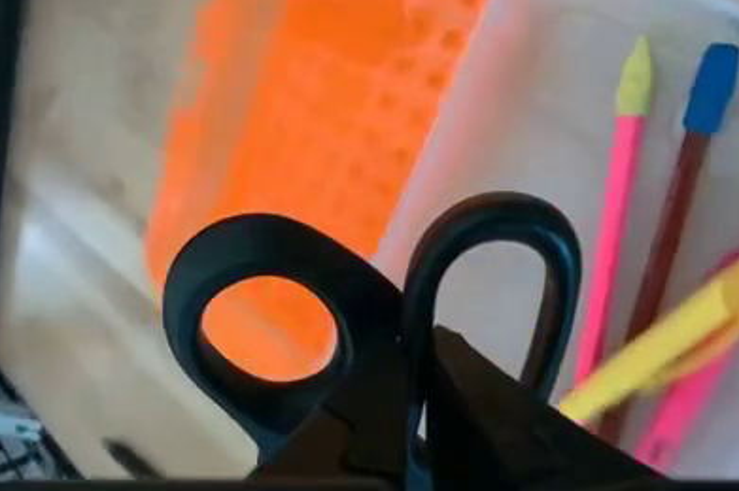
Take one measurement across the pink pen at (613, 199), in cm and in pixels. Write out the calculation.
Actual span ≈ 11.7 cm
Edge pixels: (578, 382), (644, 39)
Apparent span = √((644 - 578)² + (382 - 39)²) = 349 px
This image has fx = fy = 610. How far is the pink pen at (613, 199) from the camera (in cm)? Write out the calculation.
Depth = focal length × actual span / apparent span = 610 × 11.7 / 349 = 20.4 cm
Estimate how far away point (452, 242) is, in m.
0.10
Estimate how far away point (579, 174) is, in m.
0.21
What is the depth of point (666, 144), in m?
0.20
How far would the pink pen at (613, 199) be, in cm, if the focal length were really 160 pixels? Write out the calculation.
Depth = focal length × actual span / apparent span = 160 × 11.7 / 349 = 5.4 cm
